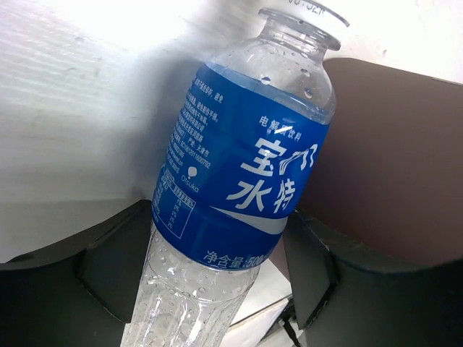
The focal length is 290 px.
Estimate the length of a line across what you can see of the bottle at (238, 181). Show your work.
Physical size ≈ 5.4 cm
Opposite edges: (167, 154), (295, 203)
Apparent size = √((295 - 167)² + (203 - 154)²) = 137 px
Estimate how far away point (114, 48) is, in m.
0.102
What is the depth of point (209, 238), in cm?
10.4
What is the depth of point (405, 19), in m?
0.227
